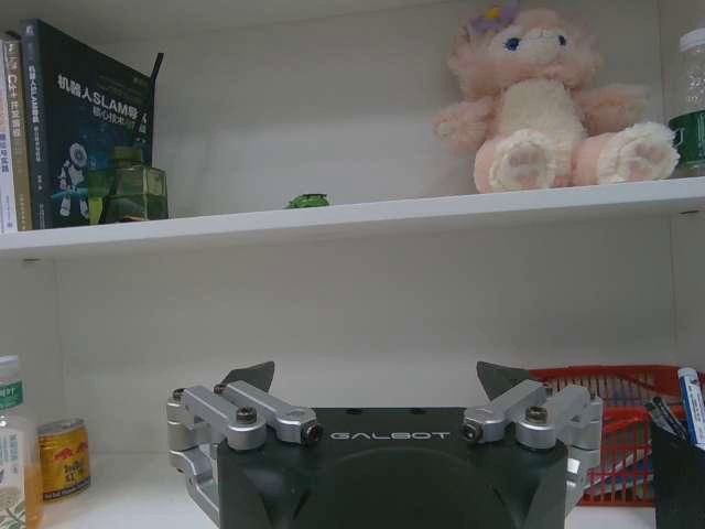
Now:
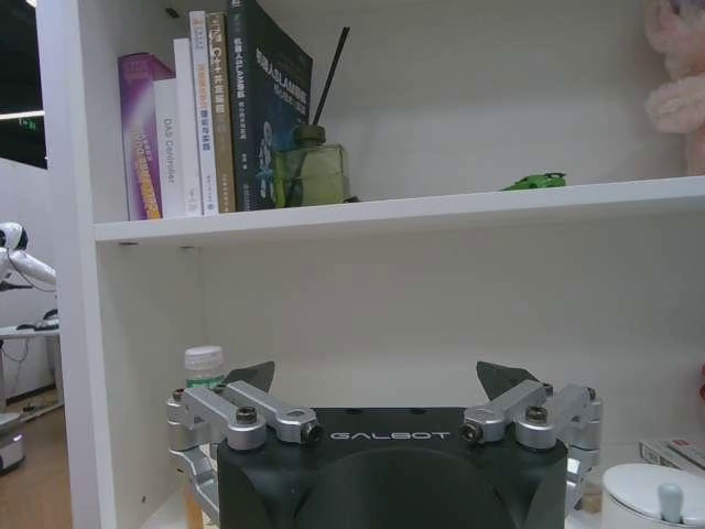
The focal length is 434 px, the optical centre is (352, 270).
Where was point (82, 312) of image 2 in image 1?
out of view
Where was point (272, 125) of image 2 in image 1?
[87, 146]
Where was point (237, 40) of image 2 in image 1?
[31, 67]
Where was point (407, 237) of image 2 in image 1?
[242, 250]
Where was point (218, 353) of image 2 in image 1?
[11, 362]
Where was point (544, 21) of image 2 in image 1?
[368, 43]
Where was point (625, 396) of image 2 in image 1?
[446, 401]
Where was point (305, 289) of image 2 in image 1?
[151, 299]
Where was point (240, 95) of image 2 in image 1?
[35, 120]
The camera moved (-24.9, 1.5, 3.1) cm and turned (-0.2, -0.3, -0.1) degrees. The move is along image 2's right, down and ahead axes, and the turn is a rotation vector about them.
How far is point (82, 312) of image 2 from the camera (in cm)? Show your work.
Same point in image 1: out of view, so can't triangulate
Depth ≈ 71.2 cm
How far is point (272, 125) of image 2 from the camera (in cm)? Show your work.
Same point in image 1: (87, 146)
Lens distortion: small
Without the rotation = (87, 146) rotated by (0.2, 0.3, 0.1) degrees = (90, 144)
Parallax in x = 90 - 272 = -182 px
Pixels from centre = 90 - 352 = -262 px
Depth = (focal length × move right - pixels from centre × move ahead) / parallax = (434 × (-24.9) - (-262) × 3.1) / (-182) = (-10806.6 - (-812.2)) / (-182) = -9994.4 / (-182) = 54.9 cm
